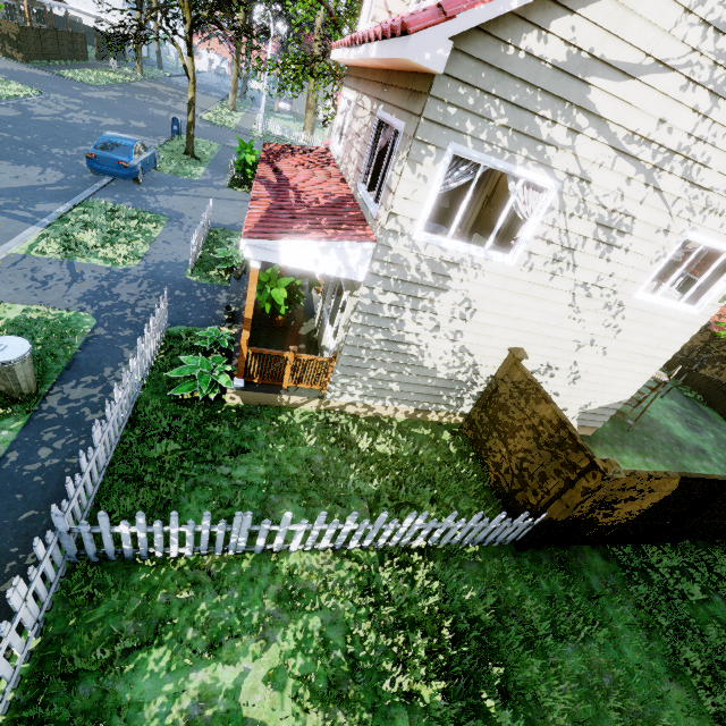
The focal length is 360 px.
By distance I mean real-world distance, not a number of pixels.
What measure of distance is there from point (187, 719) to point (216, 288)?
9347mm

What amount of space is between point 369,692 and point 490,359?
597cm

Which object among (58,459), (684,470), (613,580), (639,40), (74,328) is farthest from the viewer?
(684,470)

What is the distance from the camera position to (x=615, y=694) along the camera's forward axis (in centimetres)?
524

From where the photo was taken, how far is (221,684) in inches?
163

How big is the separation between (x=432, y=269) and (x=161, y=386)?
574 centimetres

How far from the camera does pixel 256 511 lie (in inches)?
229

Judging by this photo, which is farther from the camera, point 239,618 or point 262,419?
point 262,419

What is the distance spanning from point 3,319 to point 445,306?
8.99 m

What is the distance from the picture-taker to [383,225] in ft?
18.4

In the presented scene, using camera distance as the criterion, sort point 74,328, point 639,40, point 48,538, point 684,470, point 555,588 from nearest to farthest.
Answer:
point 48,538, point 639,40, point 555,588, point 74,328, point 684,470

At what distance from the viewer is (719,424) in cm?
1385

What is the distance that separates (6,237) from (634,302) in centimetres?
1556

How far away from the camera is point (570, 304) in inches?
284

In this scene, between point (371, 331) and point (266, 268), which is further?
point (266, 268)

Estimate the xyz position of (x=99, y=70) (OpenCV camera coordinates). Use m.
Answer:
(-23.84, -26.40, 32.81)

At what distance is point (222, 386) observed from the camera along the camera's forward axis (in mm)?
7715

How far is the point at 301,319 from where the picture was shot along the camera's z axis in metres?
9.92

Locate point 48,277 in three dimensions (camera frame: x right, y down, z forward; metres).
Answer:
(-7.74, -2.11, 8.93)

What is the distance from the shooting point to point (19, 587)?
3.54 meters

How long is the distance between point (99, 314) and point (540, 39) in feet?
31.4

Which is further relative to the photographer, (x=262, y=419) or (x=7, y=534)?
(x=262, y=419)

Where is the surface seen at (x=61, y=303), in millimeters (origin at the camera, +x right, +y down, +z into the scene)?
(-6910, -1366, 8328)
